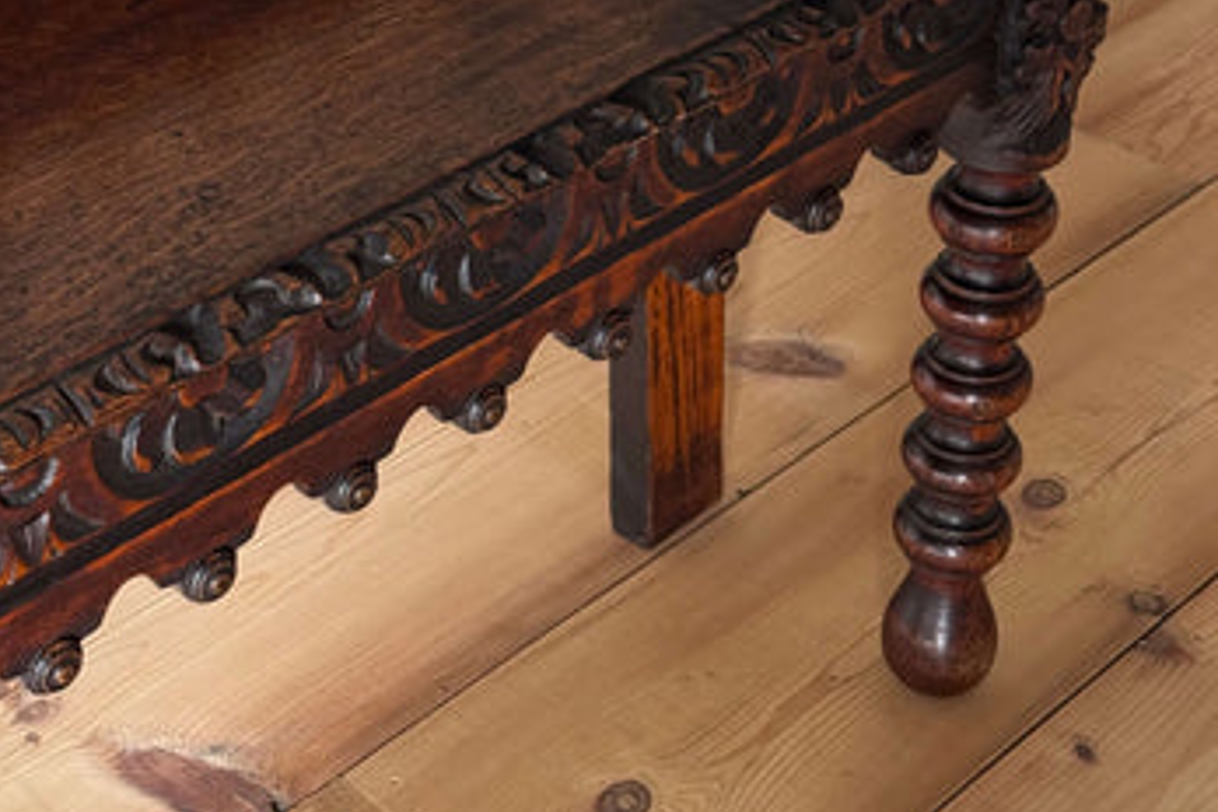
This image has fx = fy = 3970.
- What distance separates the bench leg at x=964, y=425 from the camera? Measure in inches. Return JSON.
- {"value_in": 84.9}
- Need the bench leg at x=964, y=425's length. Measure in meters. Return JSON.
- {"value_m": 0.284}
